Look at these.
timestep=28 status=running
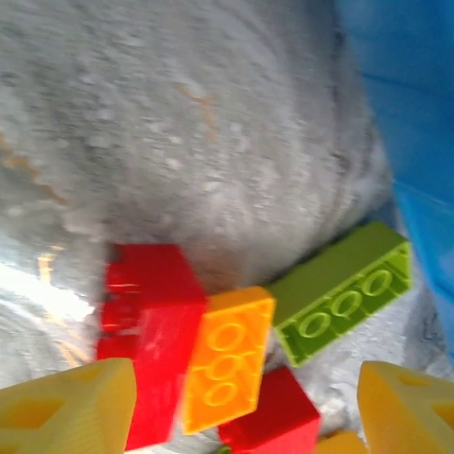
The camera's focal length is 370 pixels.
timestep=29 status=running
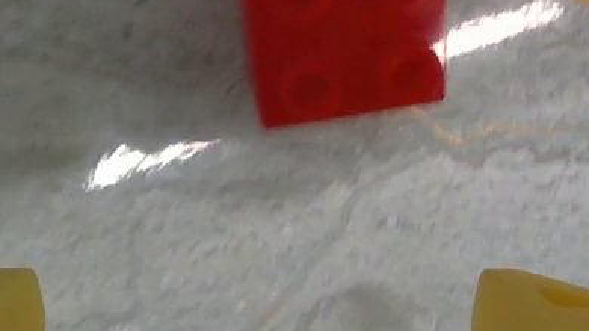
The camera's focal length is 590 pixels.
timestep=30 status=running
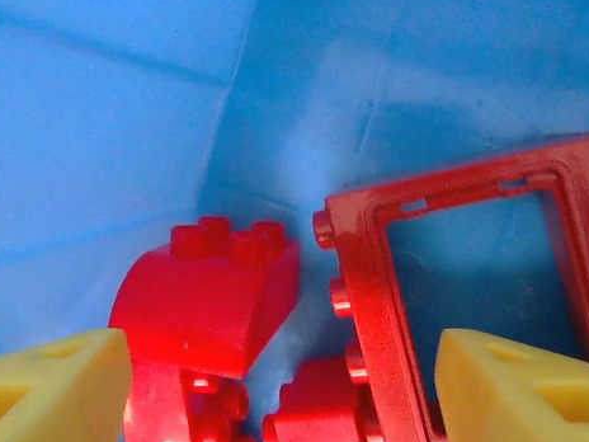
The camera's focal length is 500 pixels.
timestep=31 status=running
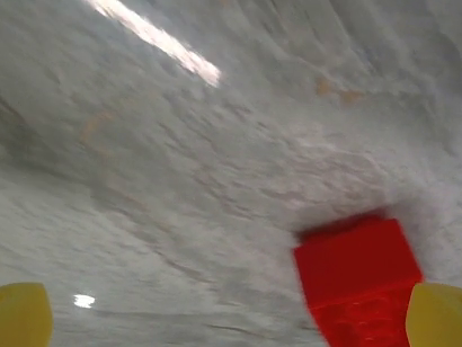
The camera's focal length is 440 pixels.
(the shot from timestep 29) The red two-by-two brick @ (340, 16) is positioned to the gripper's right.
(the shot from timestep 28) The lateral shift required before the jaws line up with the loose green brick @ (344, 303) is 1.8 in right.
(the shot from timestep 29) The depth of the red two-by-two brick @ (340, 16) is 3.6 in.
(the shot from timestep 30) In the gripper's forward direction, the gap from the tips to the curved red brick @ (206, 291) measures 0.9 in.
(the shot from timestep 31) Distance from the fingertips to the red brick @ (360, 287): 1.7 in.
